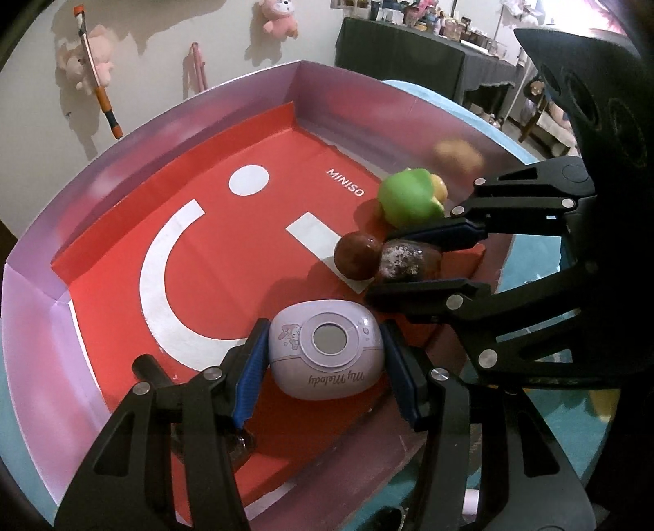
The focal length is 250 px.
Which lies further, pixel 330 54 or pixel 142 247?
pixel 330 54

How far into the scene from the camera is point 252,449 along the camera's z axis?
0.298 feet

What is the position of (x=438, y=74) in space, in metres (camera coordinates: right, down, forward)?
(0.470, -0.766, 0.751)

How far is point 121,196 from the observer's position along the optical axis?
0.139m

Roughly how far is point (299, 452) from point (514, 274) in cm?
18.9

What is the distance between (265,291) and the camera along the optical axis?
14.2 centimetres

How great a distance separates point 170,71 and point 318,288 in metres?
1.037

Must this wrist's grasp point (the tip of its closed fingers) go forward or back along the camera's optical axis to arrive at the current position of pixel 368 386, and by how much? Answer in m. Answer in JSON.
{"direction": "back", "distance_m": 0.033}

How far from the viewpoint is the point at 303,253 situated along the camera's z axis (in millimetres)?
156

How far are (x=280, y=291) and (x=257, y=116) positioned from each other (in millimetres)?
152

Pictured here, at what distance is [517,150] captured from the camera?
0.864 feet

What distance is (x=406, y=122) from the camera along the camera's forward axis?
0.555ft

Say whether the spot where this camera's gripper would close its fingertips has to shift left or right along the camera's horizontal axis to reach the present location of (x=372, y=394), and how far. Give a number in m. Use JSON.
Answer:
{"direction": "right", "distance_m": 0.025}

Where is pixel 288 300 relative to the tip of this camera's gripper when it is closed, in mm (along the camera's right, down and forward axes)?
(-20, -12, 9)

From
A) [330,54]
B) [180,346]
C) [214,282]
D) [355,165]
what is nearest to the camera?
[180,346]

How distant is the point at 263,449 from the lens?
9.6cm

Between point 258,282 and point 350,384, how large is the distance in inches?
3.16

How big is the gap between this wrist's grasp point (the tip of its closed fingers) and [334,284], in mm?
27

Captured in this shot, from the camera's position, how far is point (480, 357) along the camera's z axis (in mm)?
69

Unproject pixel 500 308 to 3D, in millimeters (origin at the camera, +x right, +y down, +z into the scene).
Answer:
(62, 17, 73)

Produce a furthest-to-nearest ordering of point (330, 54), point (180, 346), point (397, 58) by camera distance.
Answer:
1. point (330, 54)
2. point (397, 58)
3. point (180, 346)

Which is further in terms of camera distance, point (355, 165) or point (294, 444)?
point (355, 165)

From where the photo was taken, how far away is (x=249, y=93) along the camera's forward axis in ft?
0.570

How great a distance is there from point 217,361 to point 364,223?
125 mm

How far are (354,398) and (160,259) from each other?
0.489 ft

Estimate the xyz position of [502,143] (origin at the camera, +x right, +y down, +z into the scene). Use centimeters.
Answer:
(25.3, -16.8, 26.5)

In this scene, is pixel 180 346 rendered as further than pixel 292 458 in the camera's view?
Yes
